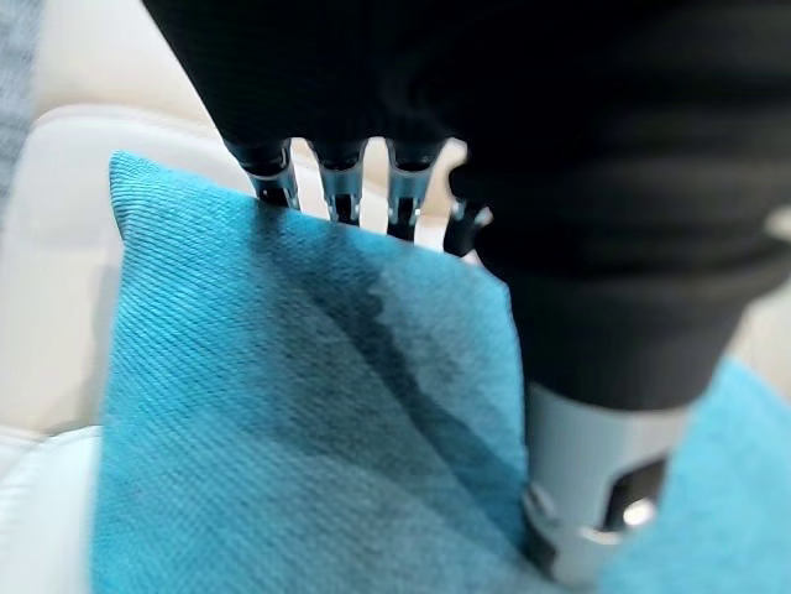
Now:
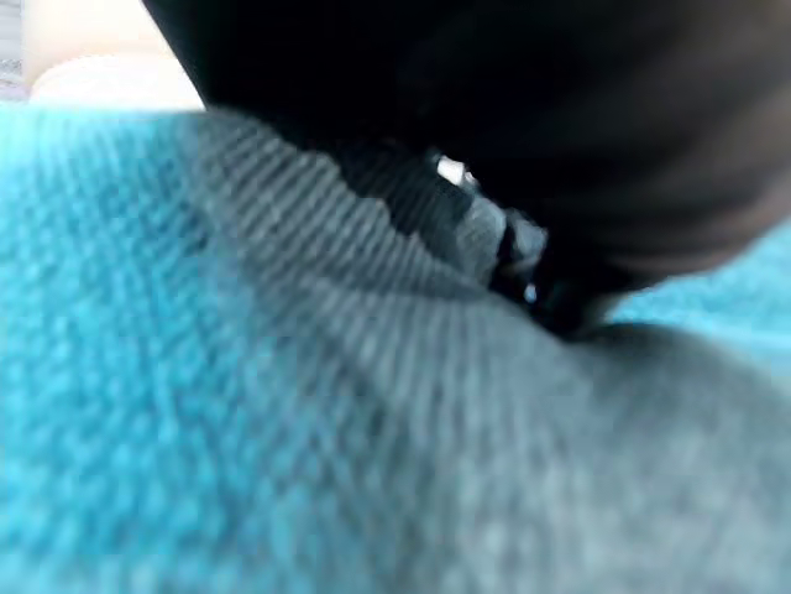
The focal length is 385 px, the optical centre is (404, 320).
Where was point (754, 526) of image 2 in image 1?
out of view
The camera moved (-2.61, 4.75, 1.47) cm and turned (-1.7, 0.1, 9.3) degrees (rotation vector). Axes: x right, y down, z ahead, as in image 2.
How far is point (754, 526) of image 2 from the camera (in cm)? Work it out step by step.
In image 1: out of view, so can't triangulate
Estimated depth ≈ 6.4 cm
